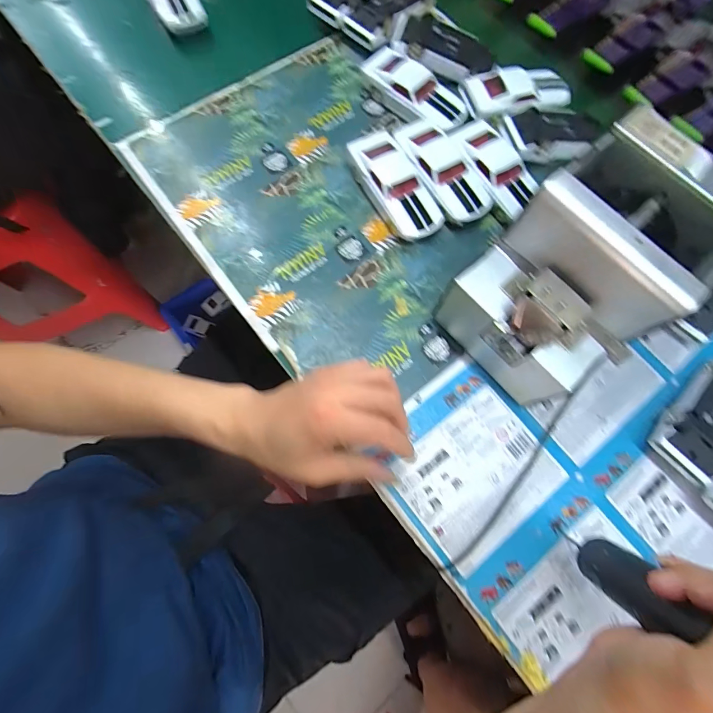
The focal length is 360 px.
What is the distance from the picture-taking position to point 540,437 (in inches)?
13.37

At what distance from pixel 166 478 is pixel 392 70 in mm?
552

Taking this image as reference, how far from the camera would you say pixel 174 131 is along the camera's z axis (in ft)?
1.377

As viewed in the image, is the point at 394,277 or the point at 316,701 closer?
the point at 394,277

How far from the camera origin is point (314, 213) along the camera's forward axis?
398 millimetres

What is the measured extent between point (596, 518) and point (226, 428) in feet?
1.075

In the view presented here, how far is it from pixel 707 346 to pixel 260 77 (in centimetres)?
58.5

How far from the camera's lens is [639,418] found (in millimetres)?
346

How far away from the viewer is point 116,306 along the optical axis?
93.8cm

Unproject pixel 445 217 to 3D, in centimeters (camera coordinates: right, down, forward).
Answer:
(9.5, -14.8, 38.4)

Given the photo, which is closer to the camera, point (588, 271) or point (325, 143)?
point (588, 271)

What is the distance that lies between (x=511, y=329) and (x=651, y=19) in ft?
1.698

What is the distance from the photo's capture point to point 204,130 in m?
0.424

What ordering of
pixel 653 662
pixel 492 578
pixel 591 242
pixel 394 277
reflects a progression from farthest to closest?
pixel 394 277 → pixel 492 578 → pixel 591 242 → pixel 653 662

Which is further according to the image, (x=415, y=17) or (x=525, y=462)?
(x=415, y=17)

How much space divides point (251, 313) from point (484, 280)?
22.2 centimetres

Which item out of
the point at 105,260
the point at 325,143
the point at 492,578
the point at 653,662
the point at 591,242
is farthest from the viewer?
the point at 105,260

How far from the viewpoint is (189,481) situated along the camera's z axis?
1.498 ft

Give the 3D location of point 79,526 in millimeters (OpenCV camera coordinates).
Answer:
(-252, 155, 330)

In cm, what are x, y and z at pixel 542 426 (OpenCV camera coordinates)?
(17.7, 6.6, 34.3)

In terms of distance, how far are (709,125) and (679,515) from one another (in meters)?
0.445

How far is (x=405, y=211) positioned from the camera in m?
0.374

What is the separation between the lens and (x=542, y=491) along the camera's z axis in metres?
0.327
